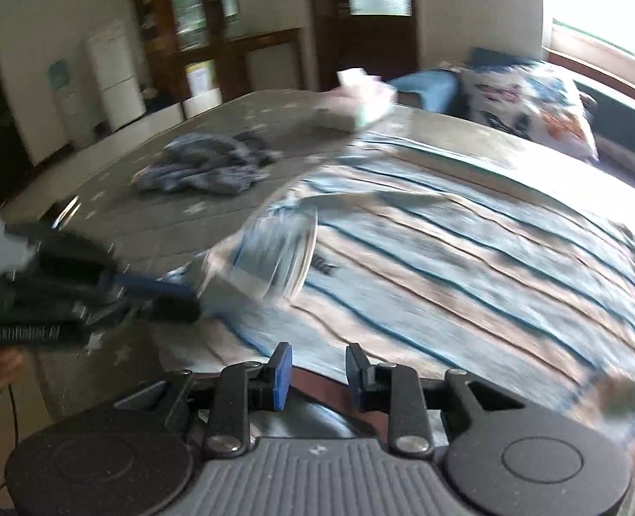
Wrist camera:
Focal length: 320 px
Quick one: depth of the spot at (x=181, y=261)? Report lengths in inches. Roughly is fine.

11 in.

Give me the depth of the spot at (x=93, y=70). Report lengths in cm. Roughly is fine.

276 cm.

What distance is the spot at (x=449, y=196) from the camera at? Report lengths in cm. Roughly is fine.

32 cm.

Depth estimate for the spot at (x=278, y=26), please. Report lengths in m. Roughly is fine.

2.14 m.

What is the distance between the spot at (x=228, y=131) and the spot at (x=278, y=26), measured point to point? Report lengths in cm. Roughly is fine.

233 cm.

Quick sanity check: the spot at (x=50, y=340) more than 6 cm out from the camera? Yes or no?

Yes.

